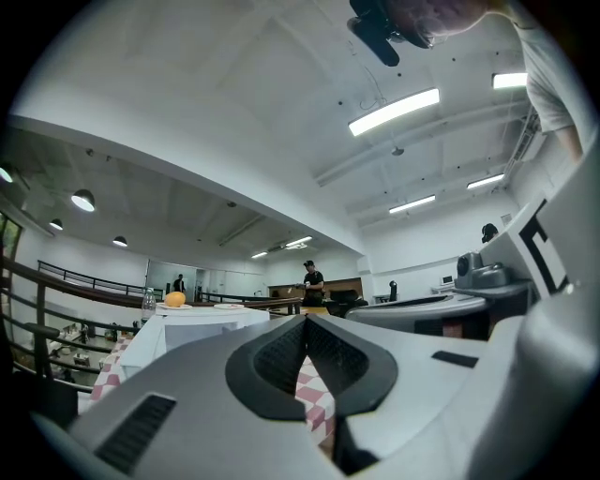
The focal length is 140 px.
The z-distance from the camera to the microwave at x=202, y=319 is 0.40 m.
Along the camera's viewing axis, the point at x=395, y=238 is 4.18 m out.
The point at x=211, y=179 appears at a camera distance of 1.24 m.
From the viewpoint of this photo, the point at x=381, y=172 is 2.87 m away.
From the viewpoint of this photo, the point at x=190, y=271 is 4.55 m away.
